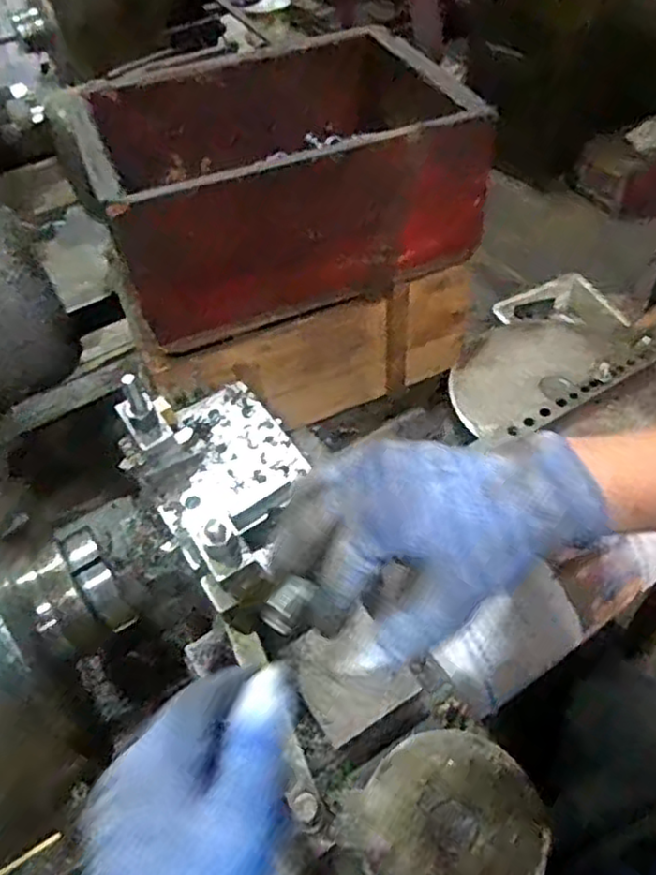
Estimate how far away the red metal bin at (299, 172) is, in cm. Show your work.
Opposite edges: (110, 227), (495, 111)
Actual size ≈ 40.5 cm
Apparent size = sqrt((495 - 110)^2 + (227 - 111)^2) = 402 px
Focal length ≈ 680 px
Distance from the camera = focal length * actual size / apparent size = 680 * 40.5 / 402 = 68.5 cm
